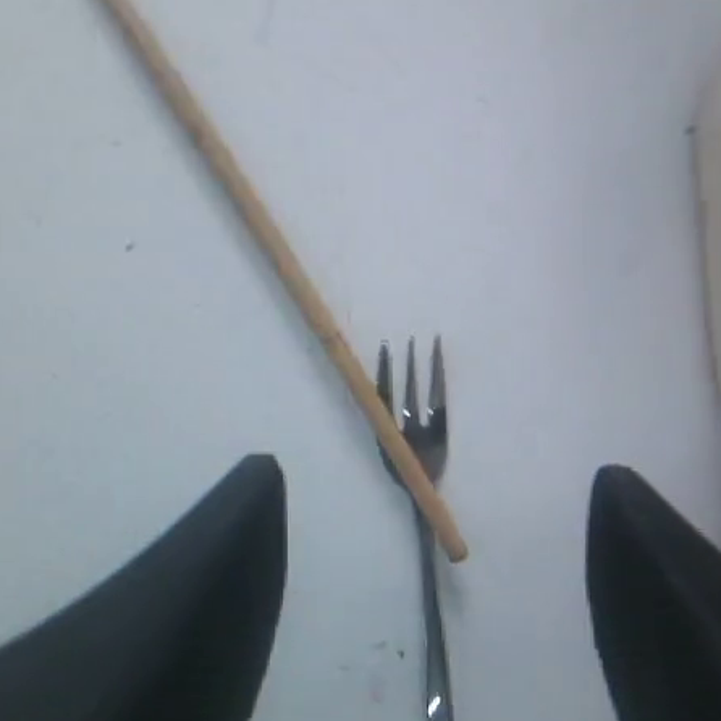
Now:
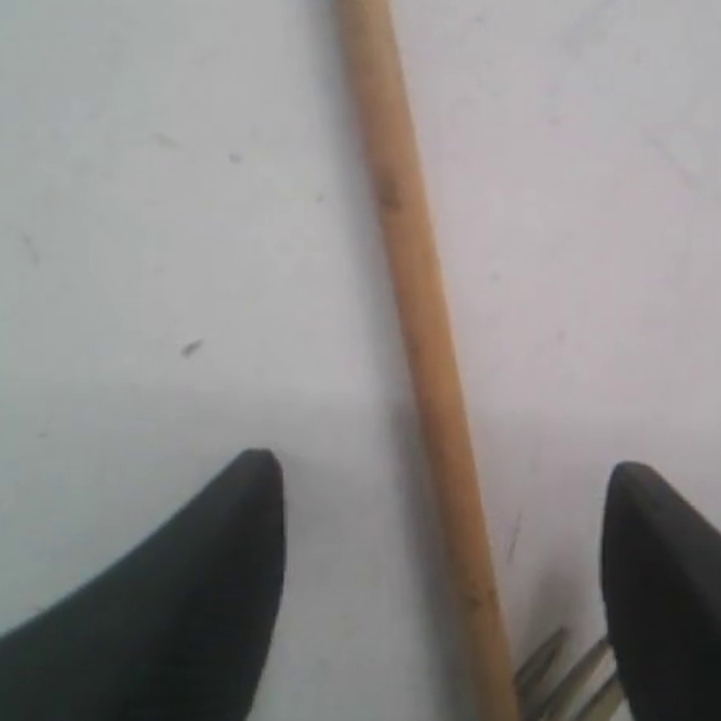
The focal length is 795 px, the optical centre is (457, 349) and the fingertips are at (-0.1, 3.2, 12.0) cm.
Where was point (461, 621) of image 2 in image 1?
[329, 358]
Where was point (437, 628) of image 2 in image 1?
[329, 390]
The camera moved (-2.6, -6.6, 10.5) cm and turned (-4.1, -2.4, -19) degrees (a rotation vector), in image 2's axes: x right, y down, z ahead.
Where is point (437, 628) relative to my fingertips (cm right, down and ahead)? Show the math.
Match in image 1: (329, 390)
Lens distortion: small
Without the rotation = (329, 390) rotated by (4.1, 2.4, 19) degrees = (365, 296)
Shift in y = 296 - 628 = -332 px
Pixels from centre = 296 - 349 = -53 px
Depth = (focal length · move down - pixels from centre · move ahead) / shift = (795 · (-6.6) - (-53) · 10.5) / (-332) = (-5247 - (-556.5)) / (-332) = -4690.5 / (-332) = 14.1 cm
Right of the camera = (x - centre x) · depth / focal length = (437 - 457) · 14.1 / 795 = -0.4 cm
Down from the camera = (y - centre y) · depth / focal length = (628 - 349) · 14.1 / 795 = 4.9 cm
From the fingertips = (right, down, depth) - fingertips = (-0.4, 4.9, 14.1) - (-0.1, 3.2, 12.0) = (-0.3, 1.7, 2.1) cm
If I closed now, would that point be between the fingertips? no
